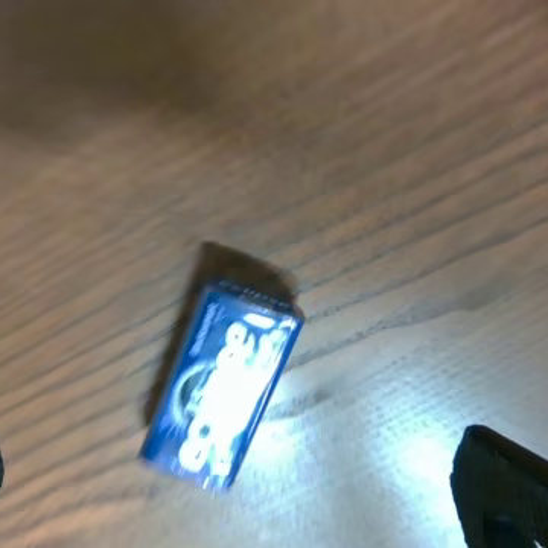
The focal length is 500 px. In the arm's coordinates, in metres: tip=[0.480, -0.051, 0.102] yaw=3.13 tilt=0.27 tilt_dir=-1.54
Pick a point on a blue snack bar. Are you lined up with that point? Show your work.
Blue snack bar: at (244, 326)
Spot straight below the gripper: (224, 323)
Error right in the image ≈ 0.007 m
Error up in the image ≈ -0.001 m
Image right, in the arm's axes = (cos(yaw), sin(yaw)) = (cos(3.13), sin(3.13)) = (-1.000, 0.012)
Image up, in the arm's axes = (-sin(yaw), cos(yaw)) = (-0.012, -1.000)
Move = error right * image right + error up * image up = 0.007 * (-1.000, 0.012) + (-0.001) * (-0.012, -1.000) = (-0.007, 0.001) m
New position = tip + move = (0.480, -0.051) + (-0.007, 0.001) = (0.473, -0.050) m
Distance to move = sqrt((-0.007)^2 + 0.001^2) = 0.007 m
Lined up (within 0.02 m)? 0.007 < 0.02, so yes
